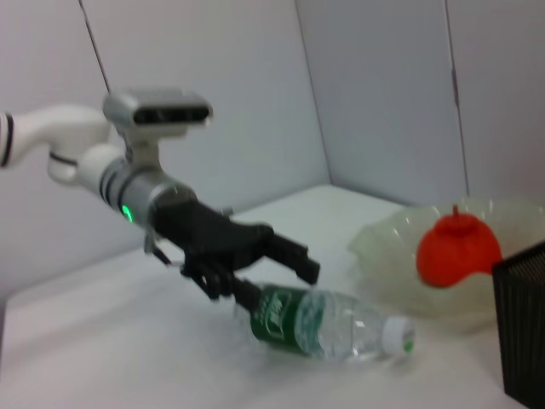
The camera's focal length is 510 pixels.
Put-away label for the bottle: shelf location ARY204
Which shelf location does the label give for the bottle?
Shelf location ARY204
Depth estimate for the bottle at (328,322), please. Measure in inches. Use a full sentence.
The bottle at (328,322) sits 18.1 in from the camera.
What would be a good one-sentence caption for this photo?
A robotic arm with a dark hand reaches over a white table beside some everyday objects.
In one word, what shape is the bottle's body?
Cylindrical
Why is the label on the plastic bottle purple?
It isn't purple; it's green.
